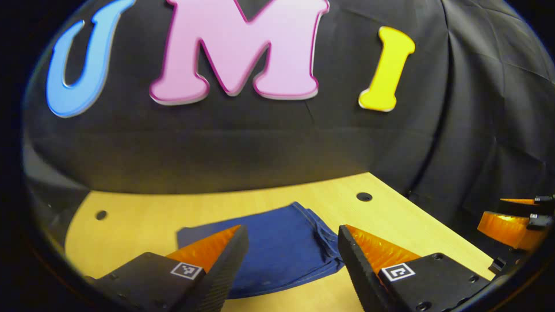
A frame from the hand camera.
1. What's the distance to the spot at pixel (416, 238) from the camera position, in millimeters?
Looks like 354 millimeters.
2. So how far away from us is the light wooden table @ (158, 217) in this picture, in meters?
Looks like 0.431 meters.
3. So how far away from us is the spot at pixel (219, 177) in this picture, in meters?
Around 0.511 meters.
